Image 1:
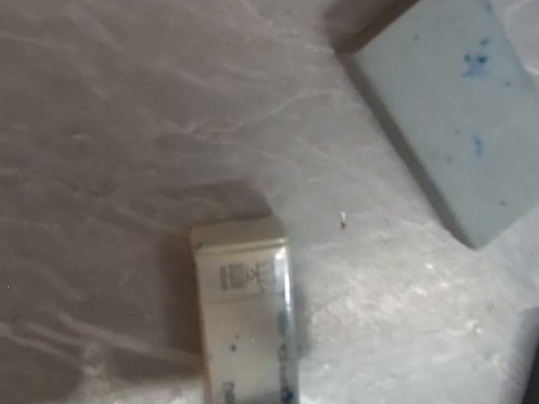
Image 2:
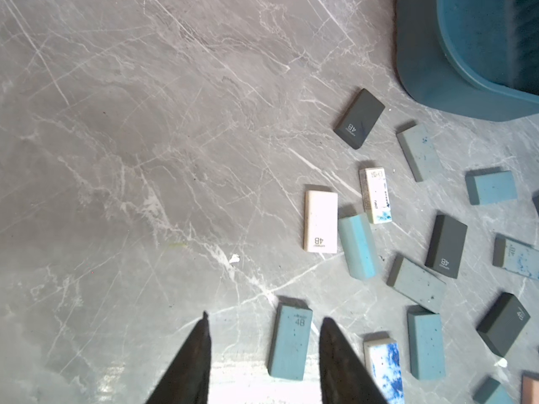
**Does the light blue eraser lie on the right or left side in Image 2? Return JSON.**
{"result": "right"}

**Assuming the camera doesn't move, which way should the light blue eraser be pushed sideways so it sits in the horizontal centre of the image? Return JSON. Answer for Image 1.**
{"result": "left"}

